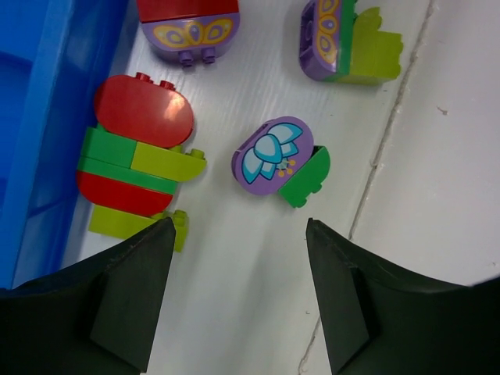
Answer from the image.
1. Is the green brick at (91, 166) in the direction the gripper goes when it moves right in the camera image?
no
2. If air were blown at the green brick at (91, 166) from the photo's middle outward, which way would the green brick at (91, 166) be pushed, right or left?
left
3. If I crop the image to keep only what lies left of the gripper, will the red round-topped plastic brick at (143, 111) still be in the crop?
yes
